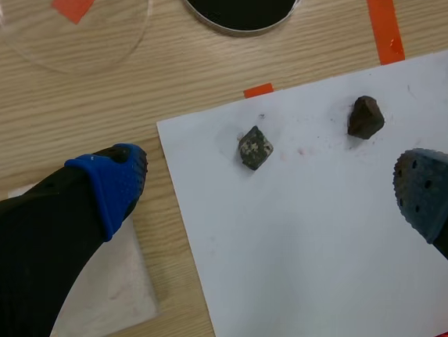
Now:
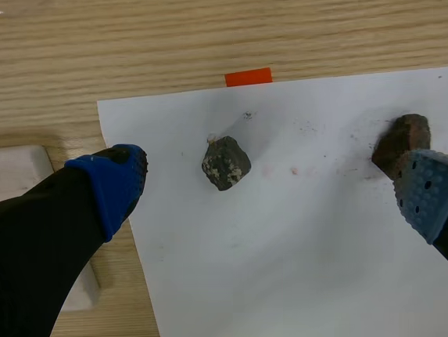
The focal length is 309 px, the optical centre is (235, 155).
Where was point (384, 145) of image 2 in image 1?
[353, 118]
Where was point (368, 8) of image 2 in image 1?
[319, 41]
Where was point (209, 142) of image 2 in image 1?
[239, 139]
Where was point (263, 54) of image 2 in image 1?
[265, 75]
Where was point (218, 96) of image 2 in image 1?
[241, 106]
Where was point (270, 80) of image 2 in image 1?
[272, 90]
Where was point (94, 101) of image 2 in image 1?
[154, 122]
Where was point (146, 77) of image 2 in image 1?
[191, 100]
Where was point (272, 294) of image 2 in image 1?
[307, 266]
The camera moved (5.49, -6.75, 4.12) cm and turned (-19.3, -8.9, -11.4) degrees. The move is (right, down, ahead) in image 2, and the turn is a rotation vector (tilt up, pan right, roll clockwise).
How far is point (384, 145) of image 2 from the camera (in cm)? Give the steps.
Match in image 1: (353, 118)
Lens distortion: small
Corrected for the turn = (353, 118) rotated by (19.3, 8.9, 11.4) degrees = (444, 31)
Shift in y = 31 - 145 = -114 px
Pixels from centre = 31 - 155 = -124 px
Depth = (focal length * move down - pixels from centre * move ahead) / shift = (309 * (-6.75) - (-124) * 4.12) / (-114) = (-2085.75 - (-510.88)) / (-114) = -1574.87 / (-114) = 13.8 cm
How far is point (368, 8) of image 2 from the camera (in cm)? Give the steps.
Match in image 1: (319, 41)
Lens distortion: small
Corrected for the turn = (319, 41) rotated by (19.3, 8.9, 11.4) degrees = (438, -82)
Shift in y = -82 - 8 = -90 px
Pixels from centre = -82 - 155 = -237 px
Depth = (focal length * move down - pixels from centre * move ahead) / shift = (309 * (-6.75) - (-237) * 4.12) / (-90) = (-2085.75 - (-976.44)) / (-90) = -1109.31 / (-90) = 12.3 cm
